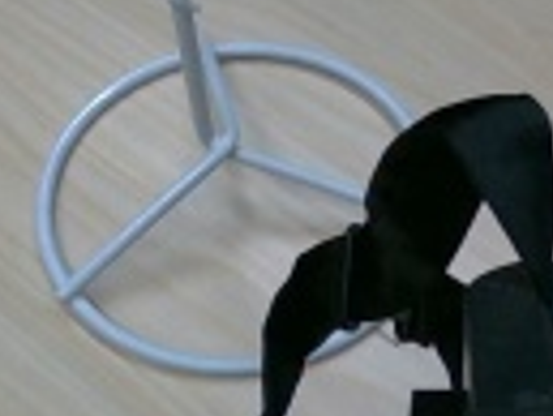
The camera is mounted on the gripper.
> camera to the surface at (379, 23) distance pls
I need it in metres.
From where the picture was taken, the surface at (379, 23) is about 0.384m away.
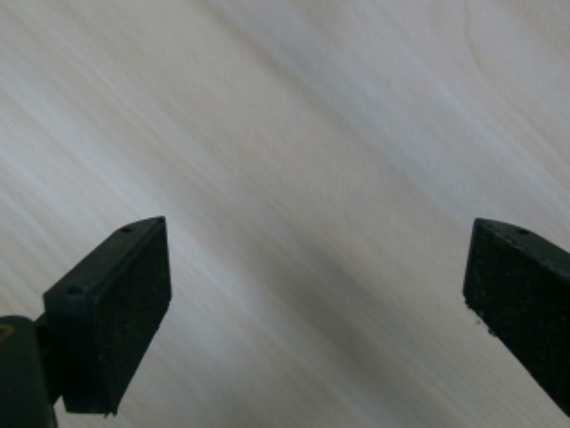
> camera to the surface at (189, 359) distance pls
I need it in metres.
From where the picture was taken, the surface at (189, 359) is about 0.147m away.
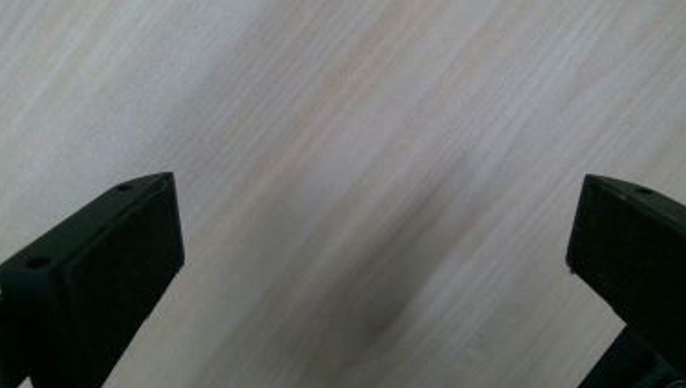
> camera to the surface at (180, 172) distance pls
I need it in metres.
From where the picture was taken, the surface at (180, 172) is about 0.128m away.
